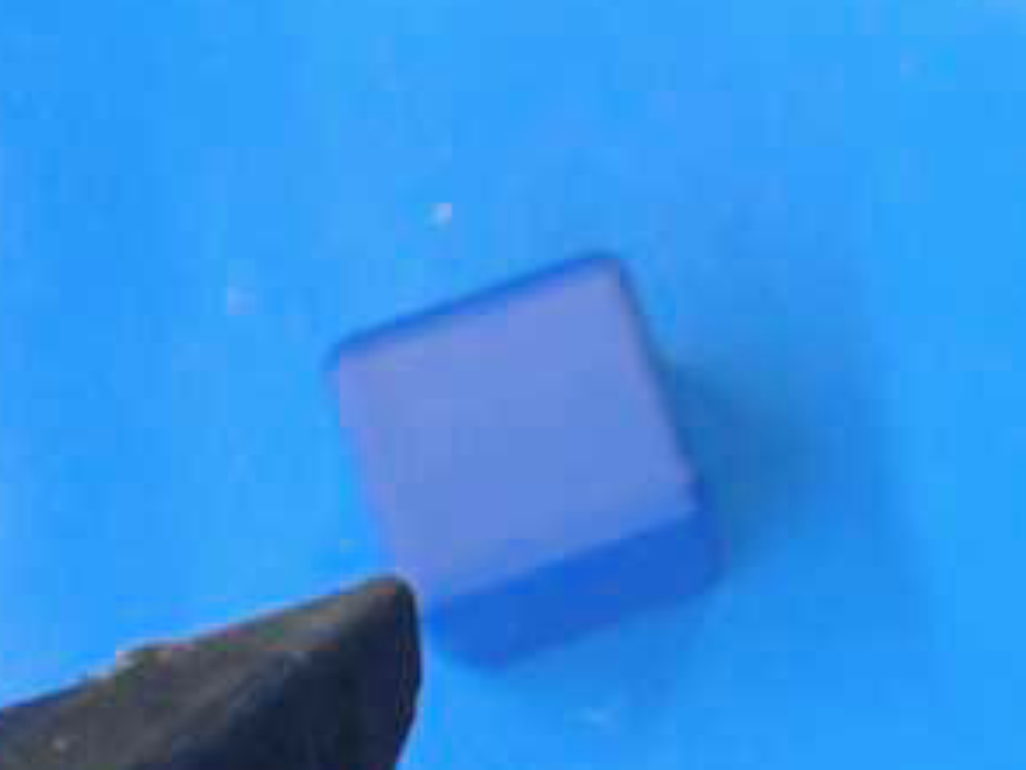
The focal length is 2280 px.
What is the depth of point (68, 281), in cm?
33.3
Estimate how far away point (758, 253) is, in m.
0.33
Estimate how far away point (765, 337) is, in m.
0.33
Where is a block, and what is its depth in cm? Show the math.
Location: (523, 456)
Edges: (377, 518), (677, 410)
Apparent span = sqrt((677 - 377)^2 + (518 - 410)^2) = 319 px
Actual span: about 3.9 cm
Distance = focal length * actual span / apparent span = 2280 * 3.9 / 319 = 27.9 cm
